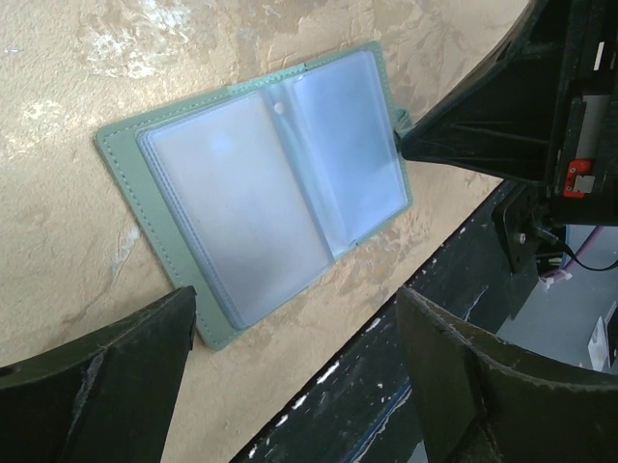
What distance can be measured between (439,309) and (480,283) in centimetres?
22.1

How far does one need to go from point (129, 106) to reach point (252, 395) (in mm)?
145

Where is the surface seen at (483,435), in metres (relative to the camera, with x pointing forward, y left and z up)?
(0.075, -0.034, -0.041)

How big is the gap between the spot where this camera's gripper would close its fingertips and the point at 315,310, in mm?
66

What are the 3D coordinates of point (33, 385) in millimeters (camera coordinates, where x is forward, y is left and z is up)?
(61, 46, -25)

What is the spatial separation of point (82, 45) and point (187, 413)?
0.155m

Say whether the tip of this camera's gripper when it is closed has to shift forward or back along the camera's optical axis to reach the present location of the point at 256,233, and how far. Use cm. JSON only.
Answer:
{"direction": "forward", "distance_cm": 2.6}

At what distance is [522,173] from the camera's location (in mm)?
185

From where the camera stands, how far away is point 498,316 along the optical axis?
0.339 meters

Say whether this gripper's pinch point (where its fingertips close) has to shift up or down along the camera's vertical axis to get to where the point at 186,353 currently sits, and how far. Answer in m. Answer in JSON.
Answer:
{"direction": "down", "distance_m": 0.019}

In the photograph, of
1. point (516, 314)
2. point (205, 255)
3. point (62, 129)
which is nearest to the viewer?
point (62, 129)

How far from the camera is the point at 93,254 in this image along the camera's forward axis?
140 mm

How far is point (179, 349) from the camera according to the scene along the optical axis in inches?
5.03

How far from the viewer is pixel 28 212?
127mm

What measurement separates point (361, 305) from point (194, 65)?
0.526ft

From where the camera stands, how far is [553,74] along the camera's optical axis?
0.508 ft

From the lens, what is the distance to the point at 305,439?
21.1 cm

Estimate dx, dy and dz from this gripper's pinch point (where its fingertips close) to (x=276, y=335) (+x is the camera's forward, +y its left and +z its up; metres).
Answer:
(0.048, 0.012, -0.028)

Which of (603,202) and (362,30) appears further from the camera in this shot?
(603,202)

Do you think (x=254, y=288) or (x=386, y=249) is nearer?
(x=254, y=288)

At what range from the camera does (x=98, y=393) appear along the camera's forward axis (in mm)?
79

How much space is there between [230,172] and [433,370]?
113 millimetres

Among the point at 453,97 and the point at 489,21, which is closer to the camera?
the point at 453,97

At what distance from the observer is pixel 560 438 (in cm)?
5.5

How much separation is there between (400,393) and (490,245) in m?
0.151

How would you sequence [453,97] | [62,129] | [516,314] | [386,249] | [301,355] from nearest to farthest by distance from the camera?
[62,129] < [453,97] < [301,355] < [386,249] < [516,314]

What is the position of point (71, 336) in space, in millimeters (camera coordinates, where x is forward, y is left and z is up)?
(138, 90, -38)
